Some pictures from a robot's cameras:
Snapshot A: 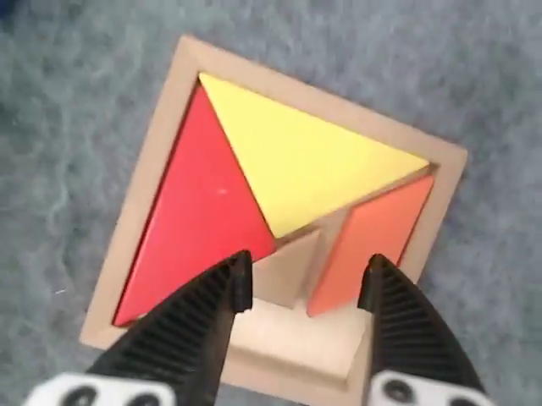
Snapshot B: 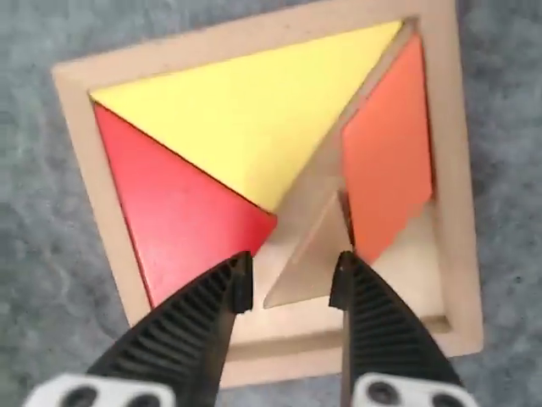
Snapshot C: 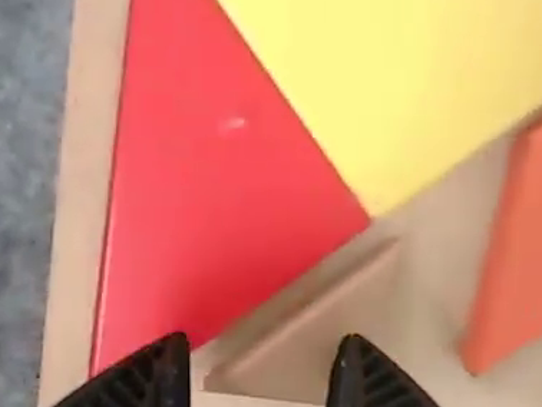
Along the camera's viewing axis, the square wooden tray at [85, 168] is 12.0 centimeters out.
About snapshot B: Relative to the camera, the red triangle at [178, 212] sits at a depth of 12.6 centimeters.
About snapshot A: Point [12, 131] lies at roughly 14.3 centimeters from the camera.
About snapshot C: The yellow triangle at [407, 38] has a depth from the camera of 12.0 centimeters.
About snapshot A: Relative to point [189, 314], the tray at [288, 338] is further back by 6.7 centimeters.
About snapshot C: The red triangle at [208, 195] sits 12.0 centimeters from the camera.
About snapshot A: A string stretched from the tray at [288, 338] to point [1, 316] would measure 11.5 centimeters.
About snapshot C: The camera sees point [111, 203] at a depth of 12.0 centimeters.
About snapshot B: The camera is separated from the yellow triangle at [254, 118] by 11.8 centimeters.
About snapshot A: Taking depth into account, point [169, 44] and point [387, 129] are 9.1 centimeters apart.
